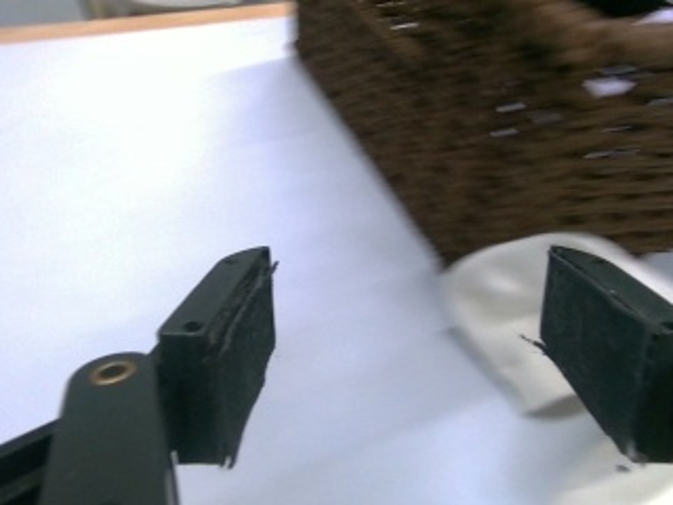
* **the surface at (146, 316) camera range:** 8 inches
* **the surface at (512, 224) camera range:** 6 inches
* **true distance the surface at (512, 224) to the surface at (505, 93):** 2 inches
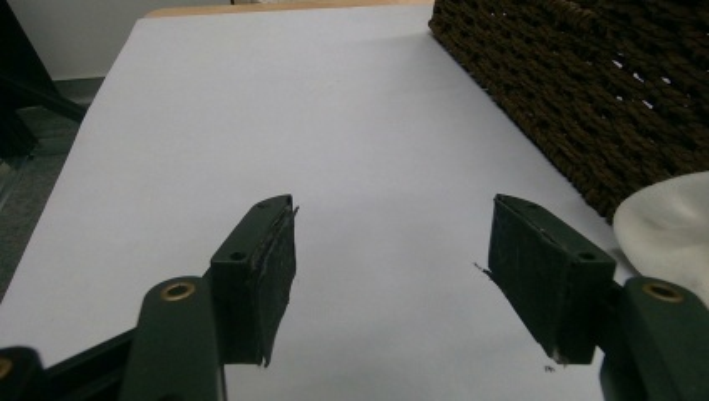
* **the surface at (627, 206) camera range:** 6 inches
* **the surface at (514, 127) camera range:** 9 inches
* **true distance the surface at (514, 127) to the surface at (306, 363):** 8 inches
